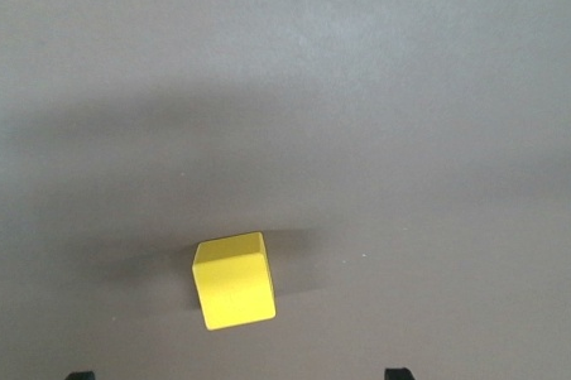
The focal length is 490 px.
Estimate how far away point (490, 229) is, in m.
0.39
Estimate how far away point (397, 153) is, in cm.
37.4
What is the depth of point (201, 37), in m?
0.35
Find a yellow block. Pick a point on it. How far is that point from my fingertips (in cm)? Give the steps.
Where the fingertips would meet: at (241, 379), depth ≈ 16.4 cm
Yellow block: at (229, 268), depth ≈ 33.9 cm
Forward = object depth - fingertip depth = 33.9 - 16.4 = 17.5 cm
Right of the fingertips ≈ -2.0 cm
Down from the fingertips ≈ -1.4 cm
Straight-line distance = √(forward² + right² + down²) = √(17.5² + (-2.0)² + (-1.4)²) = 17.7 cm
